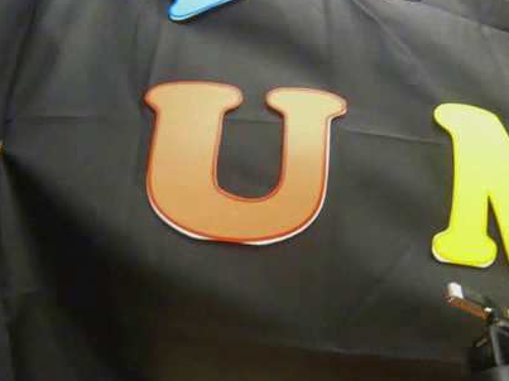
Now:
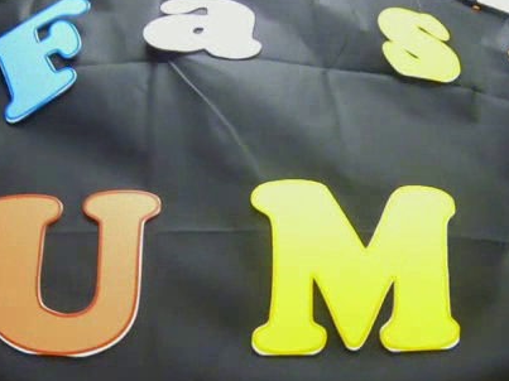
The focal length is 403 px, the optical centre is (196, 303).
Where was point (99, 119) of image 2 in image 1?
[276, 25]
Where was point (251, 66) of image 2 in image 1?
[418, 7]
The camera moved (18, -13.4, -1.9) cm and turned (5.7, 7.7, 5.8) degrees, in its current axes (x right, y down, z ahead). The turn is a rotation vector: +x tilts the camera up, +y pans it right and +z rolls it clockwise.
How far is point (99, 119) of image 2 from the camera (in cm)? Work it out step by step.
Same point in image 1: (276, 25)
Lens distortion: too large to triangulate
Depth ≈ 60.7 cm
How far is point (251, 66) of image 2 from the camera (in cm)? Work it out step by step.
Same point in image 1: (418, 7)
Lens distortion: too large to triangulate
Depth ≈ 59.2 cm
